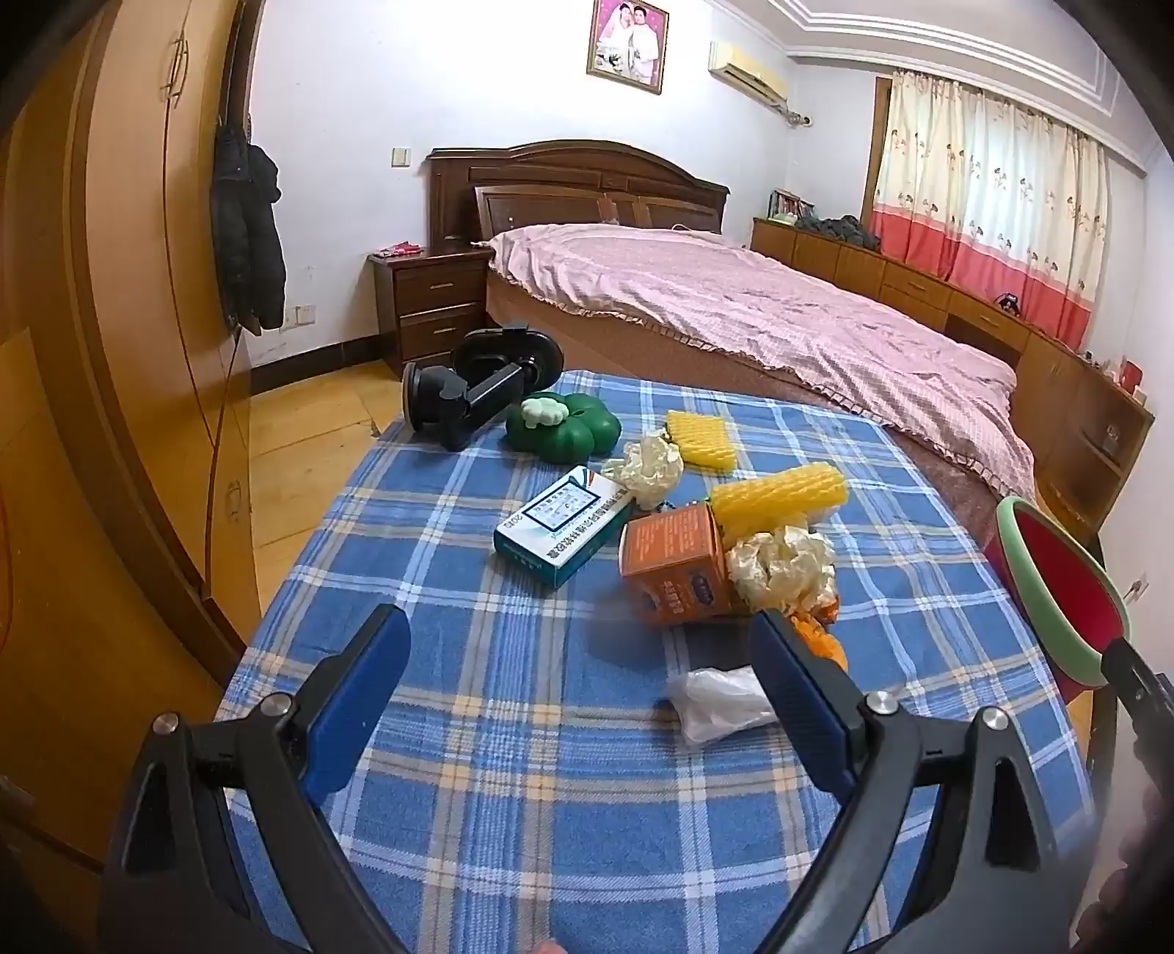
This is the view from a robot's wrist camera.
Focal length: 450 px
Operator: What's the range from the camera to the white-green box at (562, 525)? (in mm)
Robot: 274 millimeters
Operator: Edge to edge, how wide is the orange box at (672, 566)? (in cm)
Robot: 5.0 centimeters
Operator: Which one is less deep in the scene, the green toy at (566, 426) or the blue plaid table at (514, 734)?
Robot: the blue plaid table
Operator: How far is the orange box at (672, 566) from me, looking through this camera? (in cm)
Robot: 21.2 centimeters
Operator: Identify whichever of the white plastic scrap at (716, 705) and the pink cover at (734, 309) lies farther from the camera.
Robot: the pink cover
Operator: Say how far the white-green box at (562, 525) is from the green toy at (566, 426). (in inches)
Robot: 4.2 inches
